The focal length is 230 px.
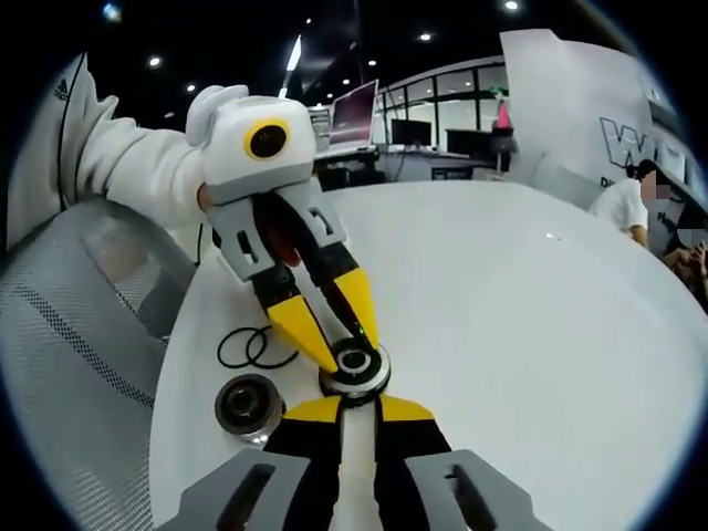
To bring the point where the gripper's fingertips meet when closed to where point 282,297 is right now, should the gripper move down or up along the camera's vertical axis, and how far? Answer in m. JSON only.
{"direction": "up", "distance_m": 0.053}

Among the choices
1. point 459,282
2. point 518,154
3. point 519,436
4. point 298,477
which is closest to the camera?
point 298,477

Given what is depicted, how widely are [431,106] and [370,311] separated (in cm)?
410.1

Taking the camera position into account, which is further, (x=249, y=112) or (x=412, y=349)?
(x=412, y=349)

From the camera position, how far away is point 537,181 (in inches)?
50.97

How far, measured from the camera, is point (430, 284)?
0.220 metres

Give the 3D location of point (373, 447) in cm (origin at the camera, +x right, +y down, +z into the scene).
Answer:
(0.9, 8.8, 10.1)

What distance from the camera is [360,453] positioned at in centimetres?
9.8

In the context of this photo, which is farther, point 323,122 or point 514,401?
point 323,122

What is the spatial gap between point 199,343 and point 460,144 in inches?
127.56

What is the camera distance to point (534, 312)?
0.561 feet

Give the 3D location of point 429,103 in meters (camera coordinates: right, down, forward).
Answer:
(1.182, -2.890, 2.848)

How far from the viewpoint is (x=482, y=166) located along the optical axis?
1741mm

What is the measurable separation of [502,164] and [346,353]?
7.919ft

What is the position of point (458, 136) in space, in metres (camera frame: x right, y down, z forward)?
(1.317, -1.877, 2.399)

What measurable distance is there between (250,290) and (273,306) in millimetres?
132

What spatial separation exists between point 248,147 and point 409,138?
2.561 meters

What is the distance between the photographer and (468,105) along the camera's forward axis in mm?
2281

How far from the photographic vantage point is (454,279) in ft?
0.736

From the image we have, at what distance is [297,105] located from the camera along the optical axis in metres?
0.106

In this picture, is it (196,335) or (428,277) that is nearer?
(196,335)

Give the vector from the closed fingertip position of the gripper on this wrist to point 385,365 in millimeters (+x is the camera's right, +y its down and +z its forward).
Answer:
(12, -14, 1)

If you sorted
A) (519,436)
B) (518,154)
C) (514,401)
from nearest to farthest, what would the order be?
(519,436) < (514,401) < (518,154)

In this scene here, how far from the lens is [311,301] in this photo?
0.690ft

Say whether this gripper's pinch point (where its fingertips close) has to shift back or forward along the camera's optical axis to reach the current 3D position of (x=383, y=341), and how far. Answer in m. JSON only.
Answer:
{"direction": "forward", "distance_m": 0.040}

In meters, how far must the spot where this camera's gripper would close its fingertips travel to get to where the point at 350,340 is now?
0.032

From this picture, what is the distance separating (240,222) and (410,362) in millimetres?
144
